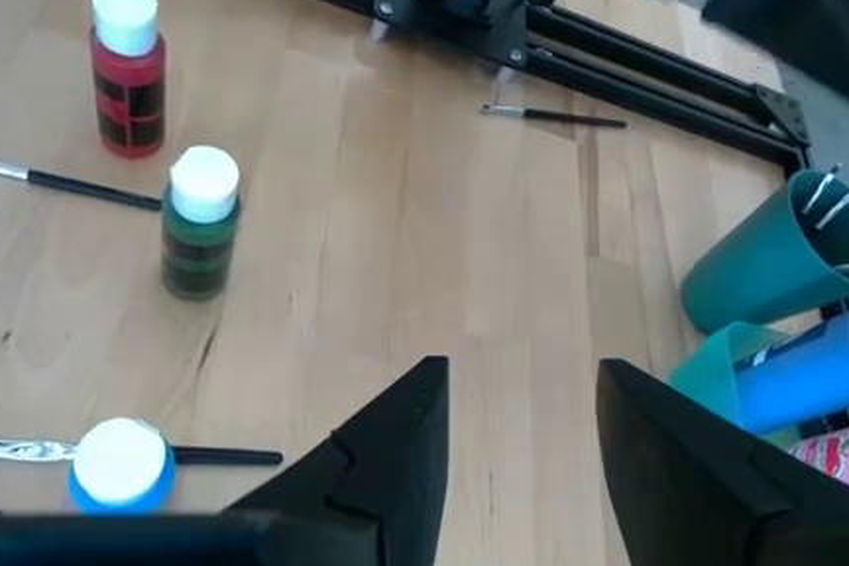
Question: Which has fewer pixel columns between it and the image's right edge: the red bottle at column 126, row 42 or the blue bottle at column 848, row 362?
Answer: The blue bottle.

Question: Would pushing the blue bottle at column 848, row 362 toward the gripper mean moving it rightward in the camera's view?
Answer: No.

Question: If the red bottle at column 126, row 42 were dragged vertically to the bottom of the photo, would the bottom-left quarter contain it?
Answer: Yes.

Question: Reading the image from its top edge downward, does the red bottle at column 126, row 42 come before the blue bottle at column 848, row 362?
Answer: Yes.

